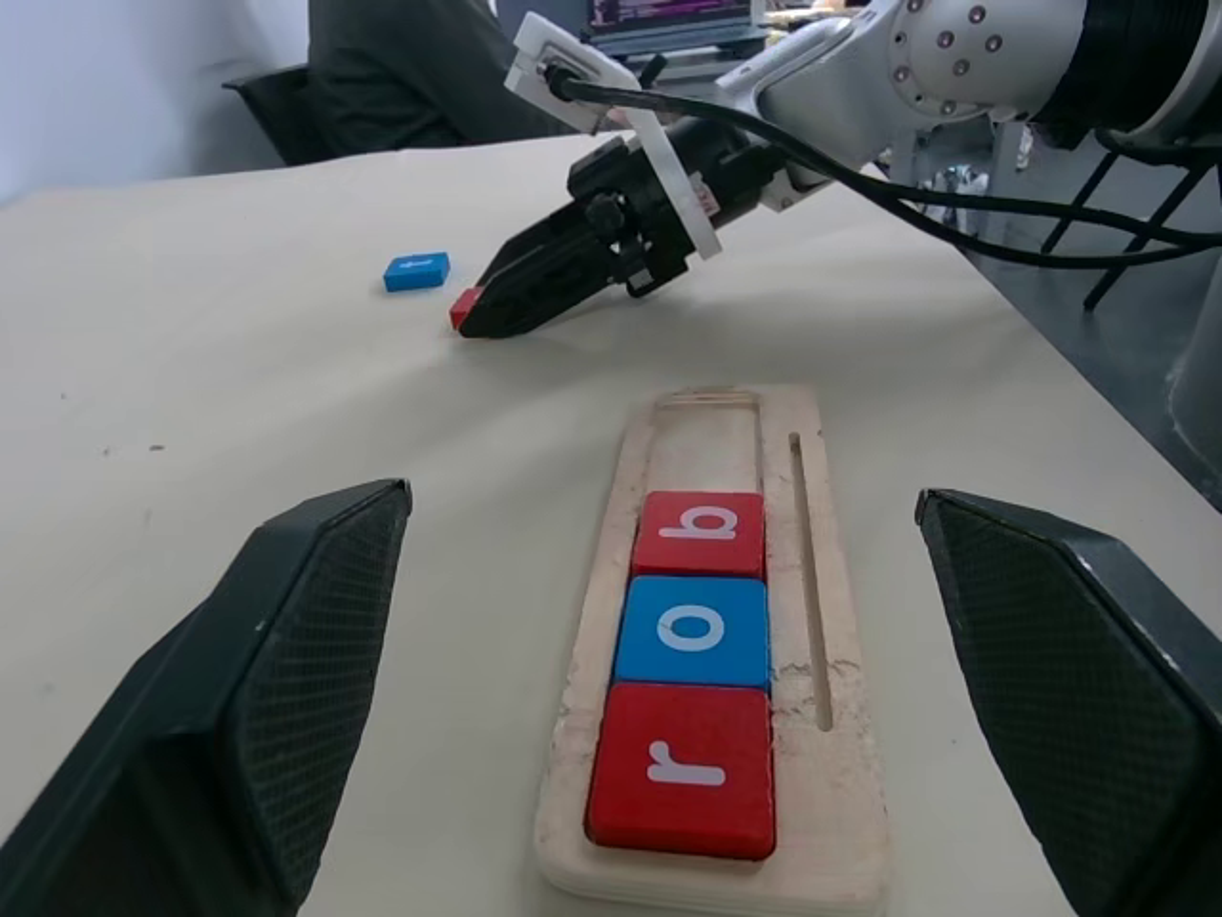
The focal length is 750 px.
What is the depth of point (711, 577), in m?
0.164
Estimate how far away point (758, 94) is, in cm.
28.2
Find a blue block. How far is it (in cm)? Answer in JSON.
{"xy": [694, 629], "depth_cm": 15.1}
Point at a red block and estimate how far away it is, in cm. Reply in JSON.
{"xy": [684, 753], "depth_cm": 12.8}
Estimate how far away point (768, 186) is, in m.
0.292
